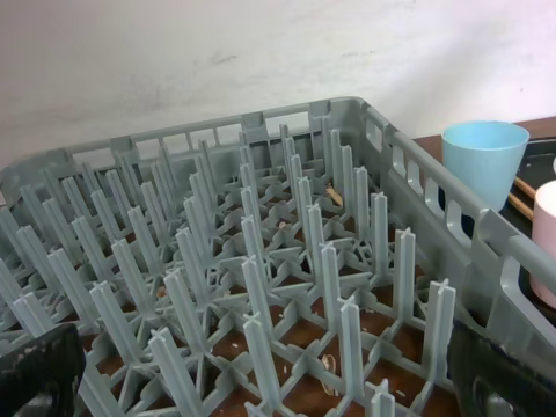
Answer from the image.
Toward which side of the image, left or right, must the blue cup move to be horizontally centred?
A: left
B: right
A: left

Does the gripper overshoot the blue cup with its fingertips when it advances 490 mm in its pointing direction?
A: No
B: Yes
B: Yes

